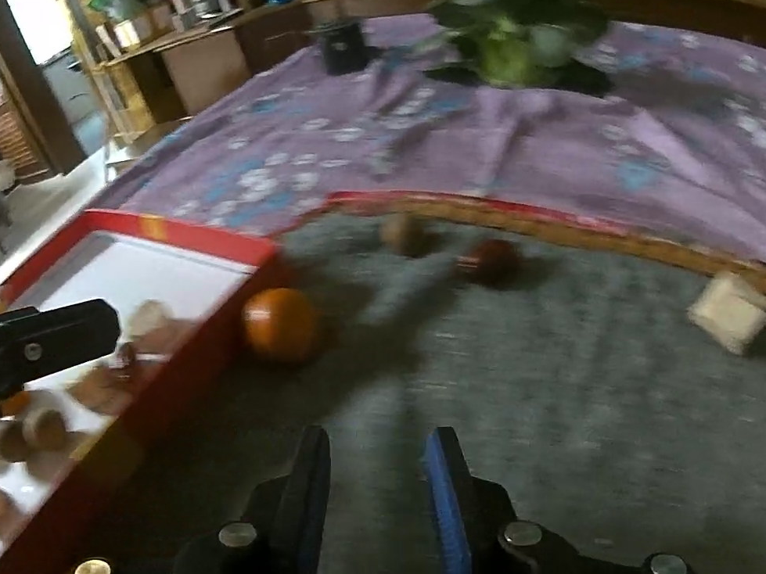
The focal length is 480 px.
Is the tray at (72, 490) sitting left or right of the orange at (280, 321) in the photo? Answer: Left
Given a 60 mm finger opening, is the orange at (280, 321) too wide? Answer yes or no. Answer: No
Moving the tray at (72, 490) toward the orange at (280, 321): up or down, as seen in the picture? Answer: Up
